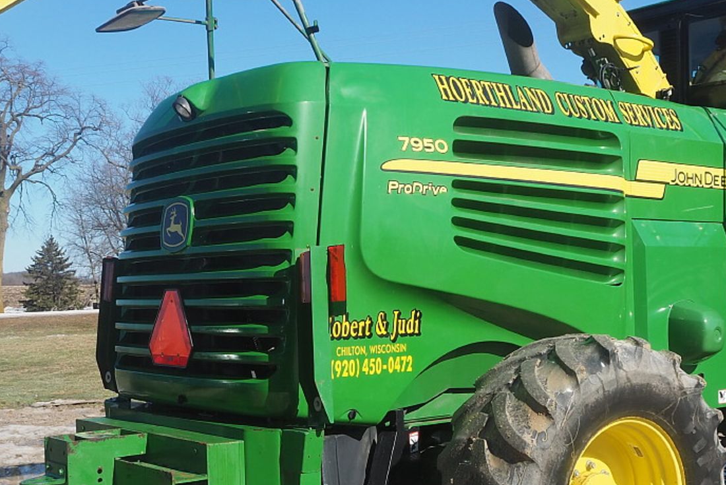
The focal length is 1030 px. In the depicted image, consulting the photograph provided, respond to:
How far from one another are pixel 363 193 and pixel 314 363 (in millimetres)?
796

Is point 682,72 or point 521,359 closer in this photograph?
point 521,359

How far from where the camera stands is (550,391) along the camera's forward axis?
4246 mm

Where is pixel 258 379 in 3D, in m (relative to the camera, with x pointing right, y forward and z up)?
(-0.47, 4.62, -0.62)

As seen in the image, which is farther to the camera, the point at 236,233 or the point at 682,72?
the point at 682,72

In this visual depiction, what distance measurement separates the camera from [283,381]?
4519 mm

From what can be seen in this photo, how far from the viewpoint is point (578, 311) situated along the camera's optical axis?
5305 millimetres

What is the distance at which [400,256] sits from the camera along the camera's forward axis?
4.63 m

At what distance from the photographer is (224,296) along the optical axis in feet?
15.9

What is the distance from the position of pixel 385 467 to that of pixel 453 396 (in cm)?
53

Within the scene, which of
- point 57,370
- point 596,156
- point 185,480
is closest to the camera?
point 185,480

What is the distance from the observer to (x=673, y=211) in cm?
589

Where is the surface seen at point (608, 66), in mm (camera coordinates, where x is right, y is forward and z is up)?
(1676, 6973, 1196)

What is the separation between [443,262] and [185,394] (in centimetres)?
143

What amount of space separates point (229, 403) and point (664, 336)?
2.50m

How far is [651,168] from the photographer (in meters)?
5.76

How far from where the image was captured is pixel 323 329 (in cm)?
435

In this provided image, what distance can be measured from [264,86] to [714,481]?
9.17 feet

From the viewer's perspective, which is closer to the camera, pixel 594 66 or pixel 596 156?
pixel 596 156

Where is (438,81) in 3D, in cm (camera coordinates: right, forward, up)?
(37, 498, 78)

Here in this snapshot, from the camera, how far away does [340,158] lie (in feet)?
15.0

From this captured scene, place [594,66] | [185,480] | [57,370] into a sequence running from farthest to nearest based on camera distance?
[57,370] → [594,66] → [185,480]

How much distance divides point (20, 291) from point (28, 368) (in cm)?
3620
